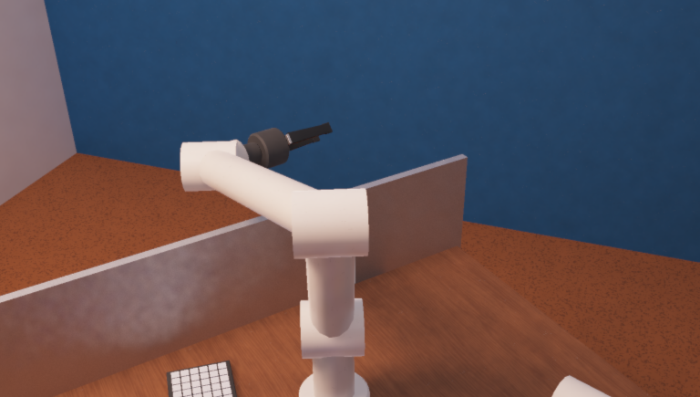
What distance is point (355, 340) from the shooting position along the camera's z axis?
1.367 meters

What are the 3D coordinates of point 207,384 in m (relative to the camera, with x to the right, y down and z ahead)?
(-0.286, 0.373, 1.539)

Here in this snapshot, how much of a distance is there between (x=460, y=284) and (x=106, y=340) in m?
0.816

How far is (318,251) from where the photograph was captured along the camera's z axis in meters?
1.154

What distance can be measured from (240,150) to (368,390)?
0.567 meters

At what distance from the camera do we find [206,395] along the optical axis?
1512 millimetres

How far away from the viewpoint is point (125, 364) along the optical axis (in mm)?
1598

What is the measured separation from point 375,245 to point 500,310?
329 millimetres

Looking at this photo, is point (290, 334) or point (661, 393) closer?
point (290, 334)

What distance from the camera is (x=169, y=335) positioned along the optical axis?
162.4 centimetres

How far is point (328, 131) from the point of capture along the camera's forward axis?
5.834 feet

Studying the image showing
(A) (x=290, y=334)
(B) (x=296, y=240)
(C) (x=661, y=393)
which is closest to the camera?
(B) (x=296, y=240)

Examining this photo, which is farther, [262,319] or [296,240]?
[262,319]

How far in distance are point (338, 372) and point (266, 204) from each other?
0.356 metres

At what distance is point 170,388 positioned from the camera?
153.5cm

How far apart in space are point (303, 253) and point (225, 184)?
1.196 feet

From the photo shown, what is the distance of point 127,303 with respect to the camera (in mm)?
1535

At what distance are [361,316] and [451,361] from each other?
335 millimetres

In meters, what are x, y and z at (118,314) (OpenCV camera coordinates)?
(-0.463, 0.231, 1.535)

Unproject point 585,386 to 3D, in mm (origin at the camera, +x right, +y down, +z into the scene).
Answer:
(315, 251, 1020)

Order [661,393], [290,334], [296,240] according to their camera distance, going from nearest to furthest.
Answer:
[296,240] → [290,334] → [661,393]

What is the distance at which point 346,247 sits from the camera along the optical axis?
1151mm
